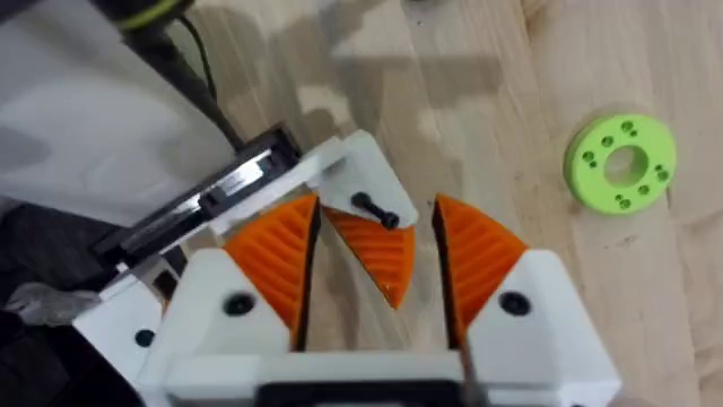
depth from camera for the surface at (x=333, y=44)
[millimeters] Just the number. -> 345
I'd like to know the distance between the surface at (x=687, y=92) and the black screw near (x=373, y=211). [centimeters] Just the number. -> 32.7
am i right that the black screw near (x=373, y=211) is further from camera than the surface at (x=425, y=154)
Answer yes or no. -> no
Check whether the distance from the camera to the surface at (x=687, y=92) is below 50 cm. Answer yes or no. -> yes
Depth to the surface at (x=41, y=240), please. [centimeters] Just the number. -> 142.8
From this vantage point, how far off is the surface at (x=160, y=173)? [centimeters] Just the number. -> 16.2
